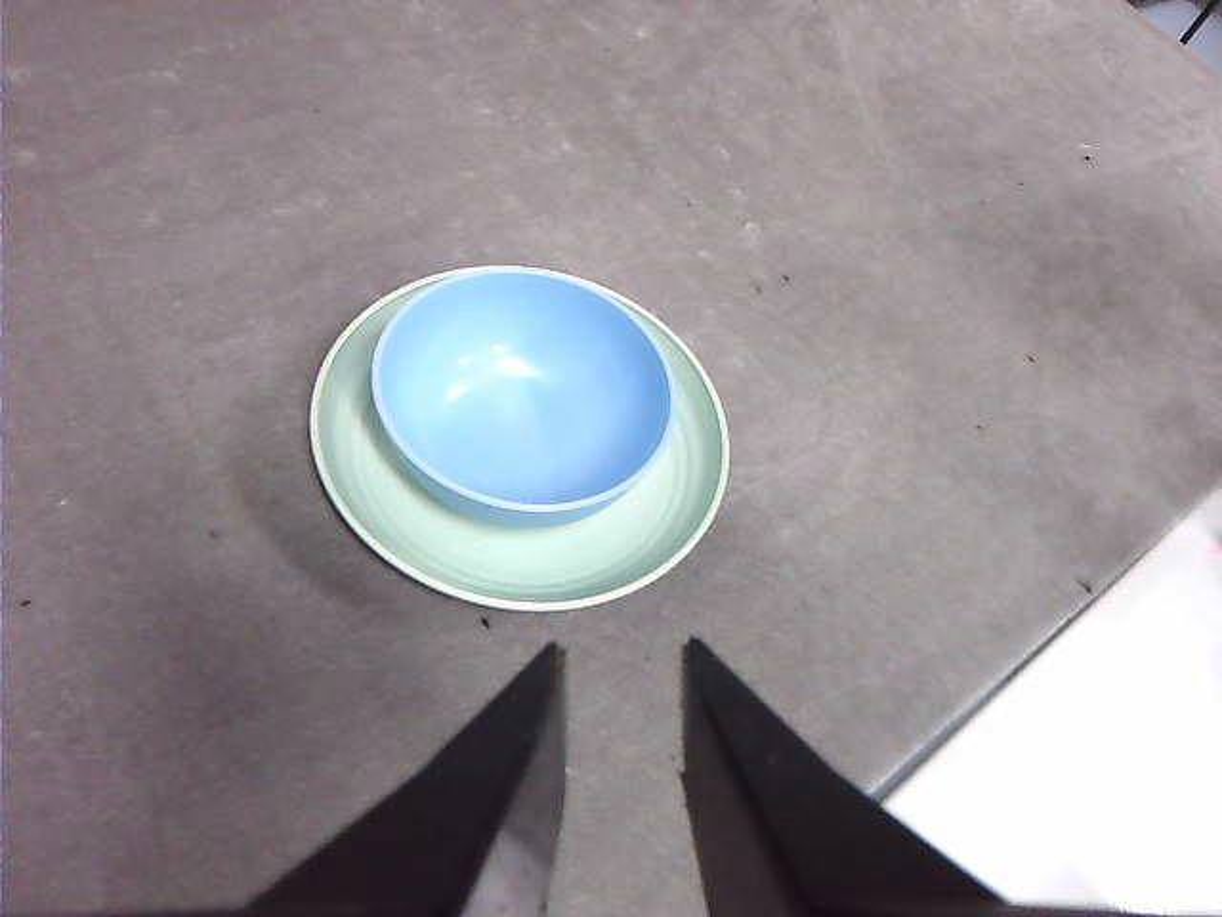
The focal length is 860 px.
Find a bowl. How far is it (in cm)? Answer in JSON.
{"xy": [520, 388], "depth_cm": 44.6}
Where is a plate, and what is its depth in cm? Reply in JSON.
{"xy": [650, 528], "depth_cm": 41.2}
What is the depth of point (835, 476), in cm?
47.1
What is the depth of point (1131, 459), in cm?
52.9
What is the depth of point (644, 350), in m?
0.44
